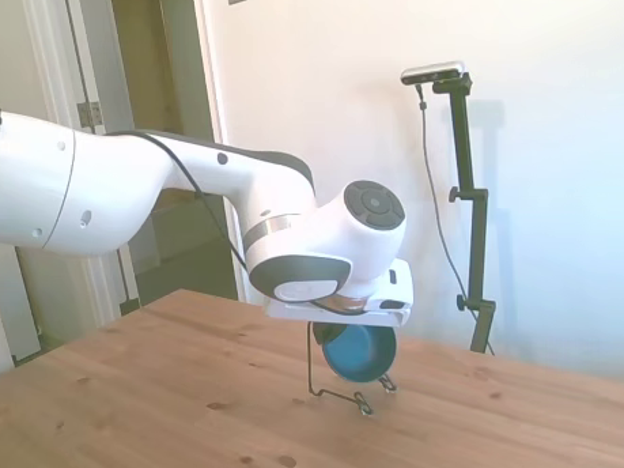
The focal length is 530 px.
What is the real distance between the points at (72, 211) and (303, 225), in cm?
24.0
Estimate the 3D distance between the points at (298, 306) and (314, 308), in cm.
2.2
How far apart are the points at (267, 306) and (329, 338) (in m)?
0.14
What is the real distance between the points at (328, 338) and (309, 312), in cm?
9.9
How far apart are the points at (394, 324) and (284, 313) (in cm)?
15.4
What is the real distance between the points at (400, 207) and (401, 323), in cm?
22.9
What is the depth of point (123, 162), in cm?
45.9
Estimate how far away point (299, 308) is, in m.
0.72
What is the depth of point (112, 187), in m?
0.44
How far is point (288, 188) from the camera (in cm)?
60.4
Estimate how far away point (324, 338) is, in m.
0.81
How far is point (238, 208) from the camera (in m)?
0.63
